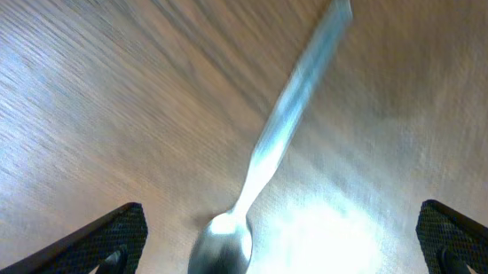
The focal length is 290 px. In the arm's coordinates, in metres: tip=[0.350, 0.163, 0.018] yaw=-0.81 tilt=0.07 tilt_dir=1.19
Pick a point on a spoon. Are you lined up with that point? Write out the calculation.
Spoon: pixel (221, 254)
Spot straight below the gripper: (283, 169)
Gap right in the image ≈ -0.029 m
Gap up in the image ≈ -0.047 m
Image right, in the arm's axes = (cos(yaw), sin(yaw)) = (cos(-0.81), sin(-0.81)) = (0.689, -0.724)
Image up, in the arm's axes = (-sin(yaw), cos(yaw)) = (0.724, 0.689)
Move = gap right × image right + gap up × image up = -0.029 × (0.689, -0.724) + (-0.047) × (0.724, 0.689) = (-0.054, -0.011) m
Goal = tip + move = (0.350, 0.163) + (-0.054, -0.011) = (0.296, 0.152) m
Length of the move = √((-0.054)² + (-0.011)²) = 0.055 m
Lined up (within 0.02 m)? 0.055 ≥ 0.02, so no
